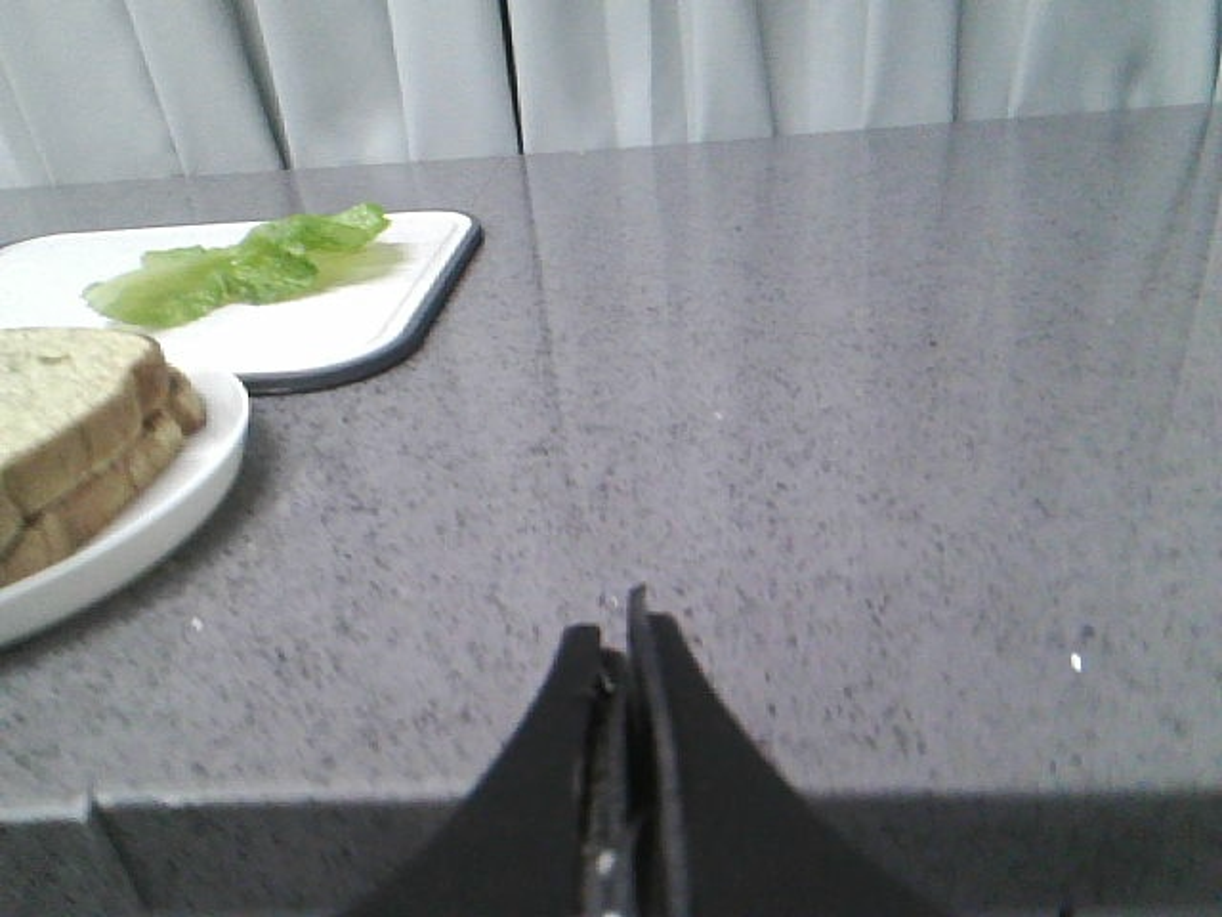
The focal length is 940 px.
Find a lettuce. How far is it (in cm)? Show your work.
Location: (176, 285)
Endpoints: (93, 307), (379, 234)
Size in the image = sqrt((379 - 93)**2 + (307 - 234)**2) = 295 px
Actual size ~ 14.1 cm
Depth = focal length * actual size / size in the image = 940 * 14.1 / 295 = 44.9 cm
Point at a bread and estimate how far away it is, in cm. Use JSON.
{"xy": [96, 405], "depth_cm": 29.2}
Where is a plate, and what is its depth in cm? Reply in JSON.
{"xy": [159, 520], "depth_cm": 26.9}
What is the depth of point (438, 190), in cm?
67.5
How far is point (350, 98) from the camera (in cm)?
75.3
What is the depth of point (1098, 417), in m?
0.316
